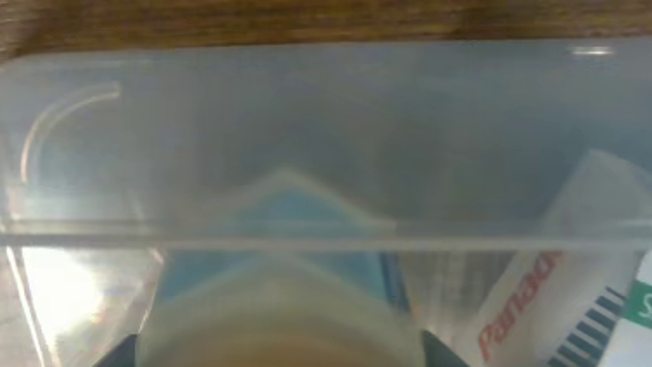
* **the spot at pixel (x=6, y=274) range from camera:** 12.3 centimetres
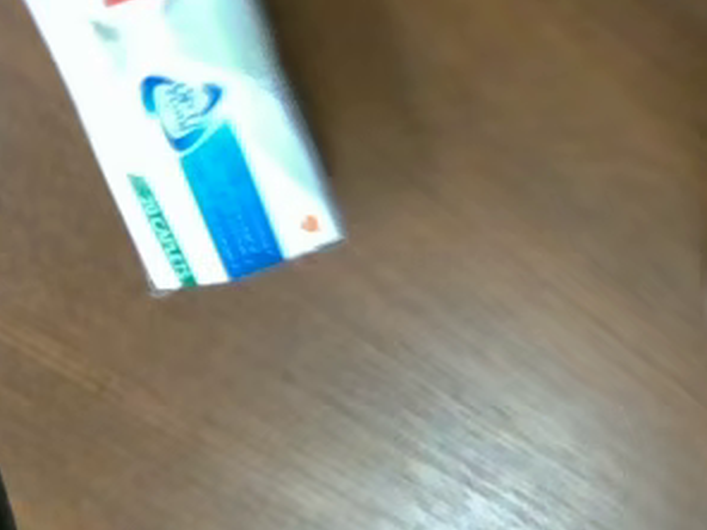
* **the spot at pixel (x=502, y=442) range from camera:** 25.3 centimetres
